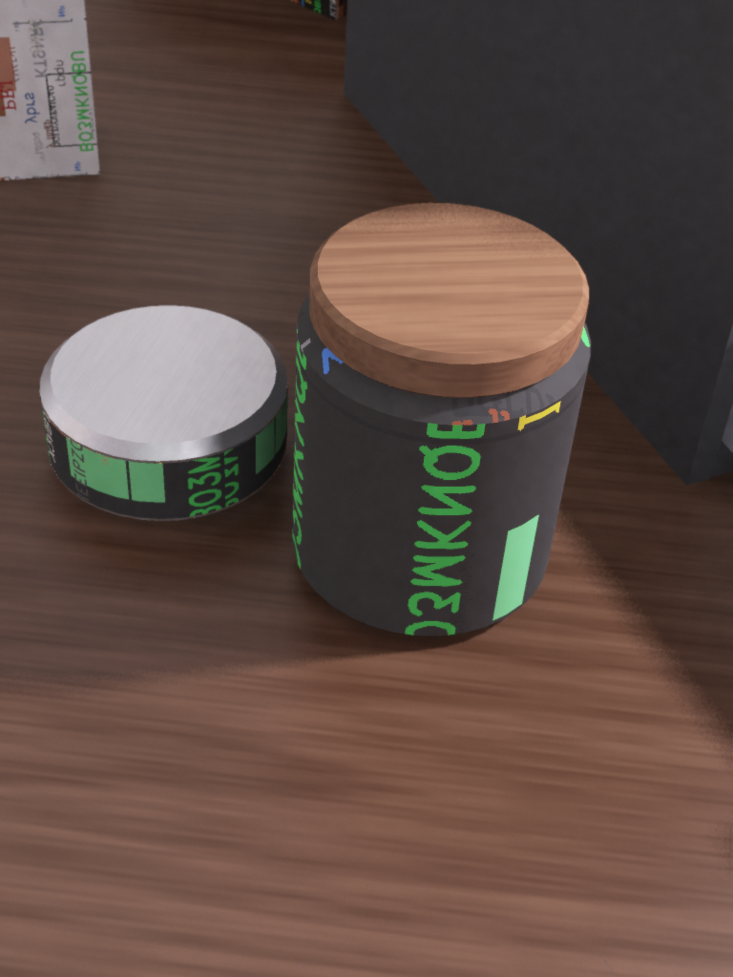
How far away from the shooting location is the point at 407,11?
61.0 cm

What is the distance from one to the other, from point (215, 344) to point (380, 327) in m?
0.13

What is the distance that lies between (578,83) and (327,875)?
295 millimetres

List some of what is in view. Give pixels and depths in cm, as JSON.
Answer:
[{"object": "jar", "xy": [435, 414], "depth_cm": 36.6}]

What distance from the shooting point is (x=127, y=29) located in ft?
2.44

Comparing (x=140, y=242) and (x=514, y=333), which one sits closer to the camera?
(x=514, y=333)

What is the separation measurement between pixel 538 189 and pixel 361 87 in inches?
6.92

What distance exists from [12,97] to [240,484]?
0.796 ft

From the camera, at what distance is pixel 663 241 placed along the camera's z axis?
46.8 centimetres

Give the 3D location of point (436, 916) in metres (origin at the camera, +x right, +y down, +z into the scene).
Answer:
(0.019, 0.113, 0.361)

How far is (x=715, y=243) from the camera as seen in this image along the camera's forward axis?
0.44 m

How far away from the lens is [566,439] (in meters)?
0.40

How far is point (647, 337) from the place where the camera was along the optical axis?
19.38 inches

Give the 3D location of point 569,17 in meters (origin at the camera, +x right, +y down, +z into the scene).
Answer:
(0.073, -0.169, 0.489)

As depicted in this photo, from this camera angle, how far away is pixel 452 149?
60.1 centimetres

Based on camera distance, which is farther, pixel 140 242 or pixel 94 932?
pixel 140 242

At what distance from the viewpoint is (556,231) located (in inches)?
21.02

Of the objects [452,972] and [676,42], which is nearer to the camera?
[452,972]
